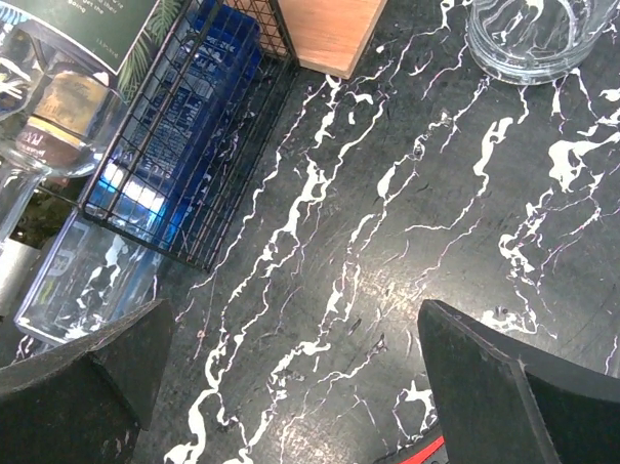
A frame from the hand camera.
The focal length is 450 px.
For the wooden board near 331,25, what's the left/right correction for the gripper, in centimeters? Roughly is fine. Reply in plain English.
Relative to the jaws, the side-to-side position of the wooden board near 331,25 is 3 centimeters to the right.
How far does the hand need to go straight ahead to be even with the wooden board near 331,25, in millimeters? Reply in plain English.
To be level with the wooden board near 331,25, the gripper must still advance 312 millimeters.
